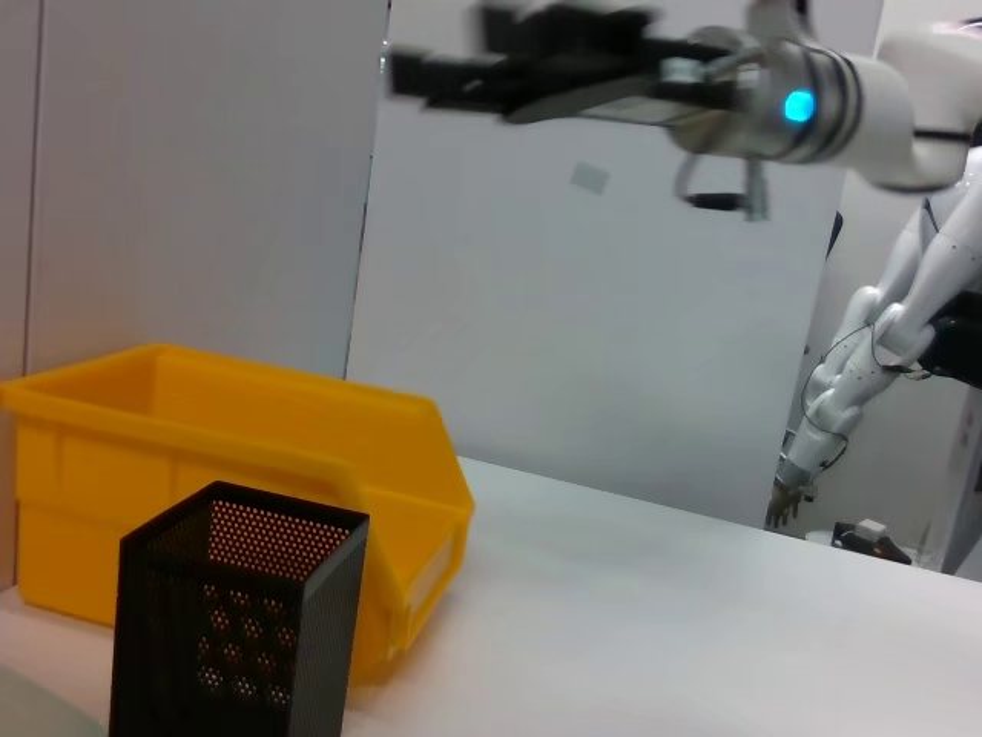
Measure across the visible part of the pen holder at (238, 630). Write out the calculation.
Actual size: about 9.5 cm
Opposite edges: (117, 606), (354, 620)
Size in pixels = sqrt((354 - 117)^2 + (620 - 606)^2) = 237 px
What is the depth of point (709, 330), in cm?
79.5
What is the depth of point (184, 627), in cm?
33.7
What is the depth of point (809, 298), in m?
0.774
